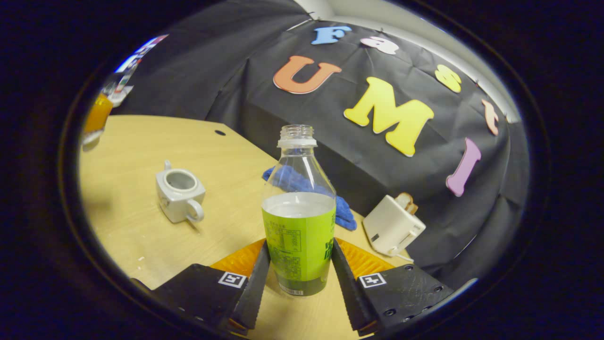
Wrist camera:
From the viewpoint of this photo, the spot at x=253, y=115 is 30.1in away.
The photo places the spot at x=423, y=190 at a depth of 19.5in.
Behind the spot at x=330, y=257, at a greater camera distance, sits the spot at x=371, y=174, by 18.1in.
